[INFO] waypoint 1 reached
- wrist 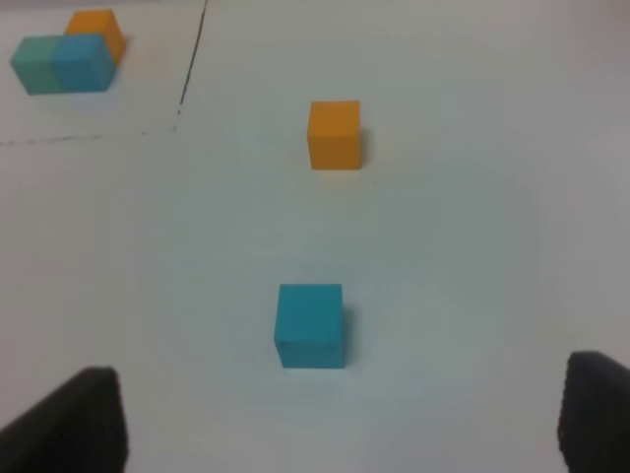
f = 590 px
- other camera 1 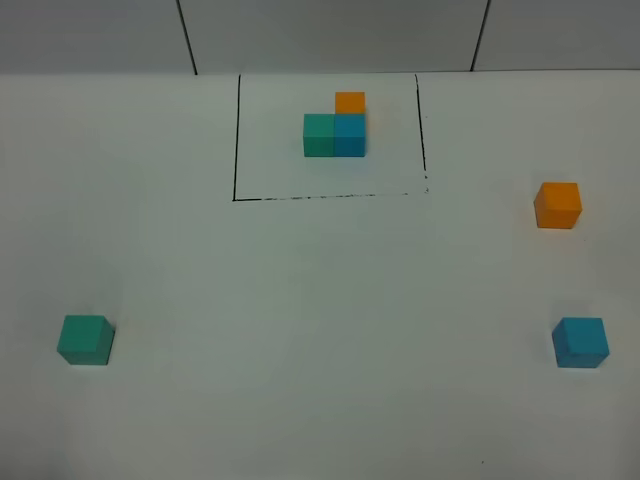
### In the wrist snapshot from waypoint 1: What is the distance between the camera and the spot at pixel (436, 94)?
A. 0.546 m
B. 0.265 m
A

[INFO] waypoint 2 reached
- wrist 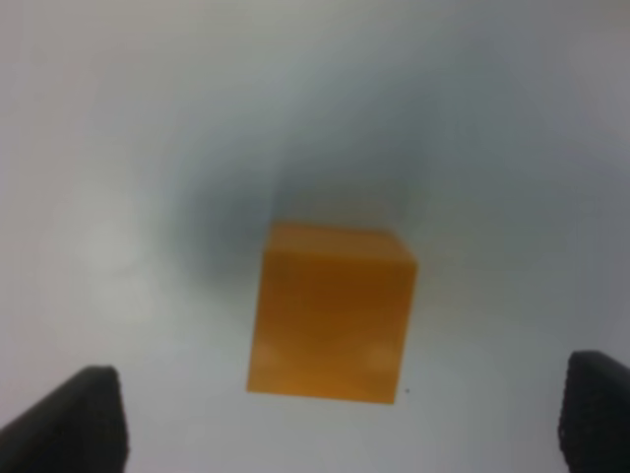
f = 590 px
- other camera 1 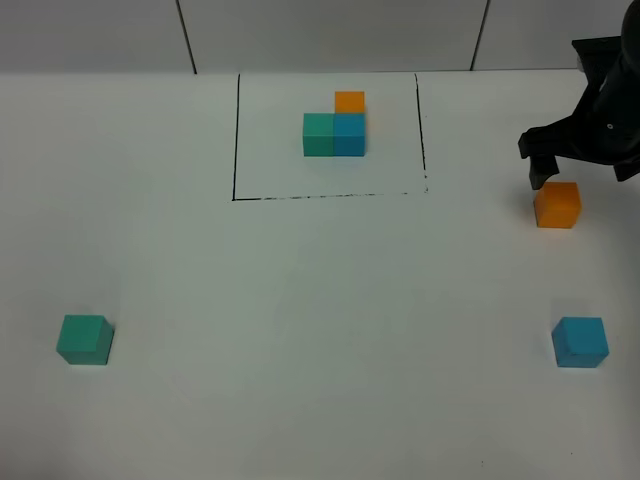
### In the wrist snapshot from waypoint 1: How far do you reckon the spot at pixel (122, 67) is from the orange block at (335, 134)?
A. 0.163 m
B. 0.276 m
B

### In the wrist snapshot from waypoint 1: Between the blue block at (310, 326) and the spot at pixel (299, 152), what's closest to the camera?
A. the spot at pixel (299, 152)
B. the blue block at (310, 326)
B

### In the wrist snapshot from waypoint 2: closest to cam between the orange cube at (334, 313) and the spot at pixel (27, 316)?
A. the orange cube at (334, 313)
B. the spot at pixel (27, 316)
A

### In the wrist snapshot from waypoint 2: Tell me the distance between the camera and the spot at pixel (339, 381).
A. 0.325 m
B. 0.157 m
B

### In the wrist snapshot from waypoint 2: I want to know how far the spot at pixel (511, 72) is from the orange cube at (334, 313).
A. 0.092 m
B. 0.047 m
A

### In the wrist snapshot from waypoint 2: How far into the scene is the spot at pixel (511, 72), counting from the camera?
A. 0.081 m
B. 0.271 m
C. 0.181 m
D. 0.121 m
C

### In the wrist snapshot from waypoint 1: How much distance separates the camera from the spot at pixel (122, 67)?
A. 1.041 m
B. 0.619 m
B

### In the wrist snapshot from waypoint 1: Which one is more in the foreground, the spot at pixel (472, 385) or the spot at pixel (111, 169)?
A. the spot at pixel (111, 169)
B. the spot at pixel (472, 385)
B

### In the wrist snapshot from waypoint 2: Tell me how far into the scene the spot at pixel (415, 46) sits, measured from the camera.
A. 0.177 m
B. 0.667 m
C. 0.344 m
A

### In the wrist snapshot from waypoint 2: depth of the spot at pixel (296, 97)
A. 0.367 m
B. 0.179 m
B

